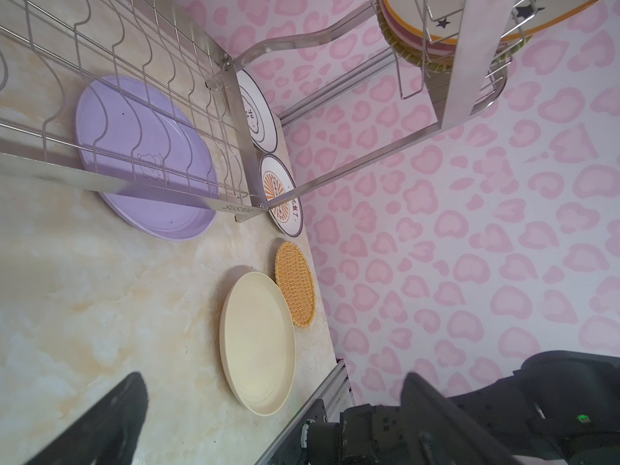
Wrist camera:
Lining my fingers up with the lilac plate located at [160, 217] takes a sideways move of 0.134 m left.
Along the tool axis, the lilac plate located at [160, 217] sits beyond the tool tip by 0.248 m.
